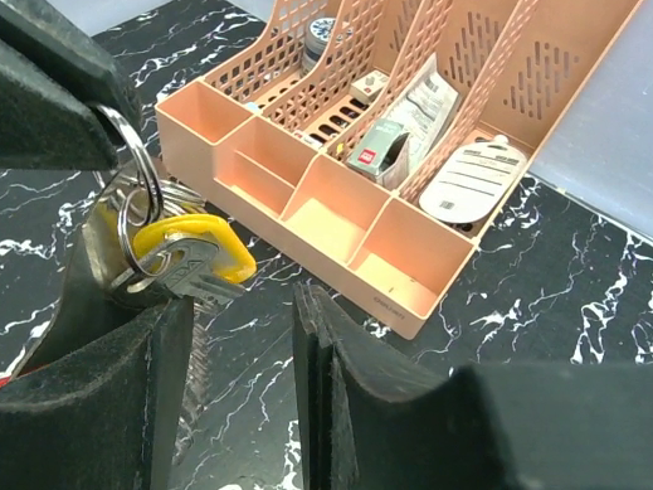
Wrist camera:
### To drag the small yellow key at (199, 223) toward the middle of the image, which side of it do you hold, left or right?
right

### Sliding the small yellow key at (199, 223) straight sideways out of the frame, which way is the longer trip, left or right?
right

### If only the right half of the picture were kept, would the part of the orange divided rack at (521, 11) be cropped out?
no

